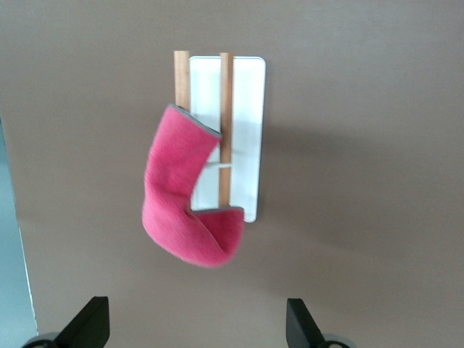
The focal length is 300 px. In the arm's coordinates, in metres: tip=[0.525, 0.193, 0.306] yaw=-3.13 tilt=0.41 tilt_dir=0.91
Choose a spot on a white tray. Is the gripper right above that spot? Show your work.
White tray: pixel (249, 69)
Spot straight below the gripper: (264, 151)
Offset right in the image ≈ -0.025 m
Offset up in the image ≈ 0.111 m
Image right, in the arm's axes = (cos(yaw), sin(yaw)) = (cos(-3.13), sin(-3.13)) = (-1.000, -0.012)
Image up, in the arm's axes = (-sin(yaw), cos(yaw)) = (0.012, -1.000)
Move = offset right * image right + offset up * image up = -0.025 * (-1.000, -0.012) + 0.111 * (0.012, -1.000) = (0.026, -0.111) m
Target = tip + move = (0.525, 0.193) + (0.026, -0.111) = (0.551, 0.082) m
Length of the move = sqrt(0.026^2 + (-0.111)^2) = 0.114 m
Lined up (within 0.02 m)? 0.114 >= 0.02, so no
